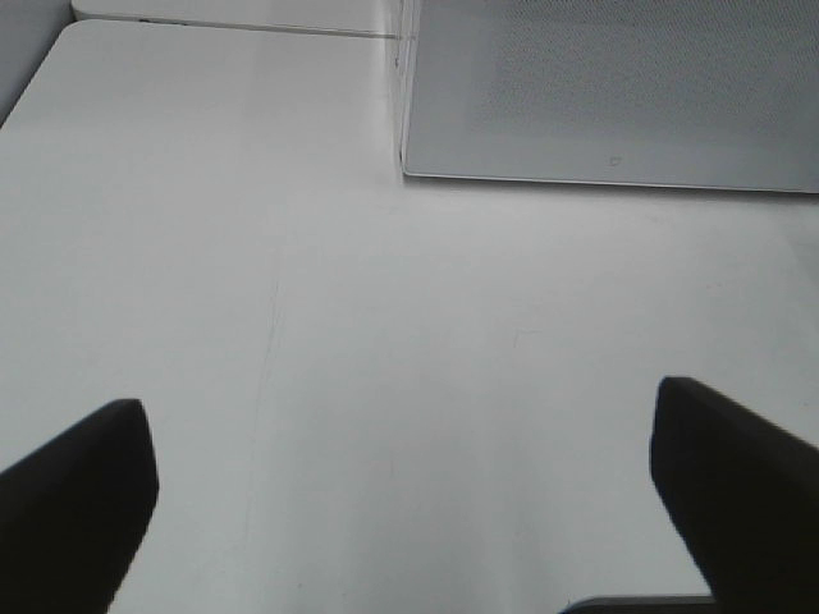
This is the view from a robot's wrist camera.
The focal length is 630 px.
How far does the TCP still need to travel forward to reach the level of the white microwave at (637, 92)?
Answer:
0.395 m
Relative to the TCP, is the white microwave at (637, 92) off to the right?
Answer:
Yes
